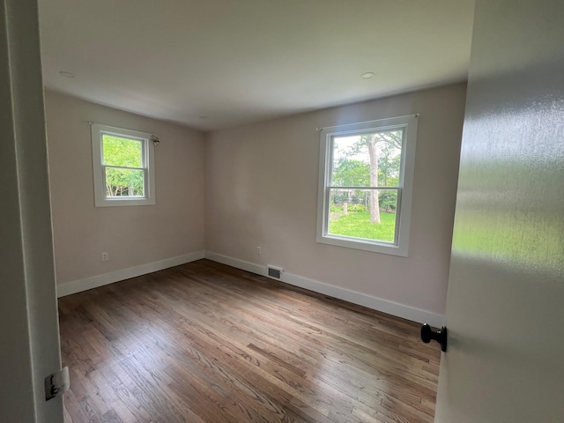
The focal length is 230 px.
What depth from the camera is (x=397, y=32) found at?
5.01ft

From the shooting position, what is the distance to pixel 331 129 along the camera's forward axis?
9.54 ft

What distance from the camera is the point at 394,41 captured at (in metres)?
1.62

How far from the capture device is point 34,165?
1.40ft

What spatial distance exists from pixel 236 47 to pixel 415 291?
2877 millimetres

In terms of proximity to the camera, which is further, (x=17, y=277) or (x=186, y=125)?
(x=186, y=125)

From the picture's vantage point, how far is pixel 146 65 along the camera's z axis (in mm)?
2010

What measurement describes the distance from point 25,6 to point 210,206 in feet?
13.8

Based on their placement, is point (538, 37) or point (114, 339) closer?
point (538, 37)

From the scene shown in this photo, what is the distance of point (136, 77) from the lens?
2.23 meters

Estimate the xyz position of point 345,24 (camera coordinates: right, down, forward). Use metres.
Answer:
(0.41, -1.20, 1.47)

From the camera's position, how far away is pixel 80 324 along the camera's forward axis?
2.29m

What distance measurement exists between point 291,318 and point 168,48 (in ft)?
8.94

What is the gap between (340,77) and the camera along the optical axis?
2.12 meters

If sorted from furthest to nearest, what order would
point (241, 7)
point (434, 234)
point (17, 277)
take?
1. point (434, 234)
2. point (241, 7)
3. point (17, 277)

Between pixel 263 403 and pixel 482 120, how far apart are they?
1846 millimetres

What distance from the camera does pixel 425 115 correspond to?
235cm

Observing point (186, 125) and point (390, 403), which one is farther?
point (186, 125)

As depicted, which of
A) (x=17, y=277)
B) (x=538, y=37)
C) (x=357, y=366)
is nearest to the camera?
(x=538, y=37)

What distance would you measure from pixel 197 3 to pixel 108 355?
265cm

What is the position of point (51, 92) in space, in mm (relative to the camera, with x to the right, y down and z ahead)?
(-2691, -1384, 2666)

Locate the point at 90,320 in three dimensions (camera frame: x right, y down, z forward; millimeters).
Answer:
(-1994, 1132, 2375)

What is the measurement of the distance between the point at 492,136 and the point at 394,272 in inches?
96.8
